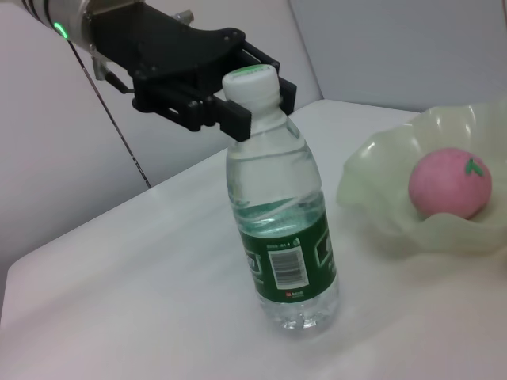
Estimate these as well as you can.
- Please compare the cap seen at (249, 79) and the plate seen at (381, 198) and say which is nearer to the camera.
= cap
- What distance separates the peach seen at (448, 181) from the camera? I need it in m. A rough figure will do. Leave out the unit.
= 0.39
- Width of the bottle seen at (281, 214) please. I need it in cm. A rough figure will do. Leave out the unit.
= 6
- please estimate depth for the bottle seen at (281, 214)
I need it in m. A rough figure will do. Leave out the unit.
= 0.30
